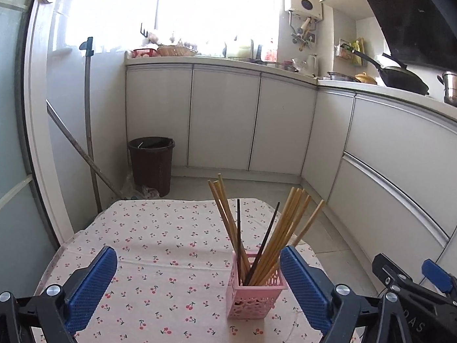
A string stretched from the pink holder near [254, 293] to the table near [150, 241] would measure 0.271 m.
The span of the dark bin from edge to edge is 0.219 m.
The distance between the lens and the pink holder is 0.251 m.
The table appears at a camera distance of 0.444 m.
